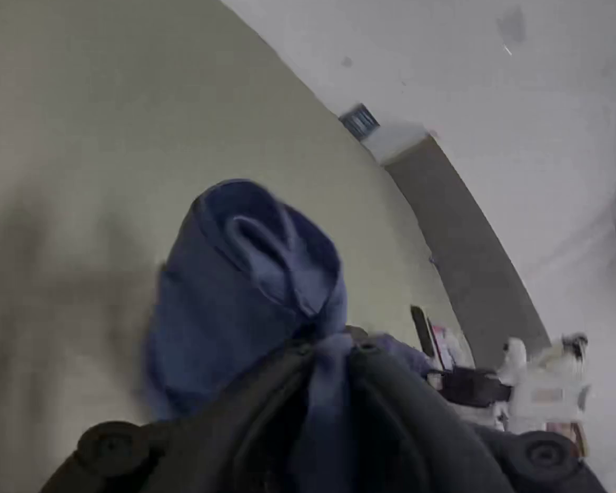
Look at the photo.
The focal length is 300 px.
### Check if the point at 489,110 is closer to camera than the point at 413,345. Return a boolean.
false

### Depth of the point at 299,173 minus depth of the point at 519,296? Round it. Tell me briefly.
Just about -27 centimeters.

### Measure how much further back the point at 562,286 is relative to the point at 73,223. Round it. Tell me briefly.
Just about 382 centimeters.

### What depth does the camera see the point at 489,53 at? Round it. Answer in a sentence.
That's 103 centimeters.

